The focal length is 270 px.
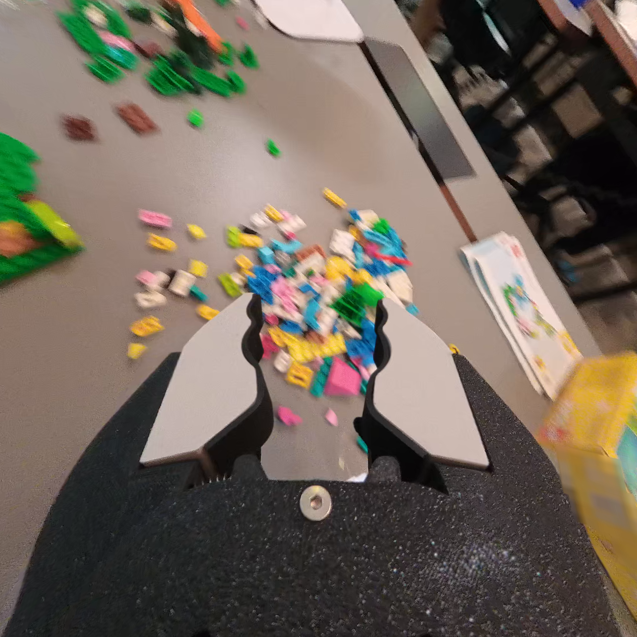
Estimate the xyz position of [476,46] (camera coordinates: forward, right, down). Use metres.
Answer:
(1.561, 0.925, -1.590)

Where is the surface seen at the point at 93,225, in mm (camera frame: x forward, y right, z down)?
(172, -145, -60)

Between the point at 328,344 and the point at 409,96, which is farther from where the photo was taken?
the point at 409,96

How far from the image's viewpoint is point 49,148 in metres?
0.175

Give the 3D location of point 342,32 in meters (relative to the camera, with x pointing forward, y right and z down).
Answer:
(0.368, 0.033, -0.394)

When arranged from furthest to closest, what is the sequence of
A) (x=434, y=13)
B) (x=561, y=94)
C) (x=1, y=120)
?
(x=434, y=13)
(x=561, y=94)
(x=1, y=120)

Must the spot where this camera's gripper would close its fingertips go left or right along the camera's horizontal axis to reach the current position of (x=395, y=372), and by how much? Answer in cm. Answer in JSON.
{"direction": "right", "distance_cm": 2.4}

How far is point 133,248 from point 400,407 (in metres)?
0.194

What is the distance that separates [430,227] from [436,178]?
0.097 m

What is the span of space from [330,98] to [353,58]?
111 millimetres

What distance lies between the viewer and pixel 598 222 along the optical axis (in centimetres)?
148.0

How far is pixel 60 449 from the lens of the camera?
0.445 feet

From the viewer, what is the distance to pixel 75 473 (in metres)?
0.057

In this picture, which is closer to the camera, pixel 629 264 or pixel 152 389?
pixel 152 389

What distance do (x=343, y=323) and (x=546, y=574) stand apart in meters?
0.185

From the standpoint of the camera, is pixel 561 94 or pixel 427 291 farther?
pixel 561 94

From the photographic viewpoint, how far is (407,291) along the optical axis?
0.270 meters

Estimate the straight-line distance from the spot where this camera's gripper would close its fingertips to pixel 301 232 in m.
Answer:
0.122

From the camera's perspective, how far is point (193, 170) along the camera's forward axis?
214 mm

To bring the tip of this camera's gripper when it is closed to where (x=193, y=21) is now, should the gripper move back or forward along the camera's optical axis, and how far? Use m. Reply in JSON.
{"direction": "forward", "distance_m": 0.110}

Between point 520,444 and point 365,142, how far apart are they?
0.355 meters

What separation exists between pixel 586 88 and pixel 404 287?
1.520 meters

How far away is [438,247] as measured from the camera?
12.73 inches

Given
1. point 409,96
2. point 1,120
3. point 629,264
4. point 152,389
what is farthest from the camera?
point 629,264

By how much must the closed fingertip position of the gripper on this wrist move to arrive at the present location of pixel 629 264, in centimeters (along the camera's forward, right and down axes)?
(260.4, 319.4, -54.4)

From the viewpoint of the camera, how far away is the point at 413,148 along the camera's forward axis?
36.6 centimetres

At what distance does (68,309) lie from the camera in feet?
0.505
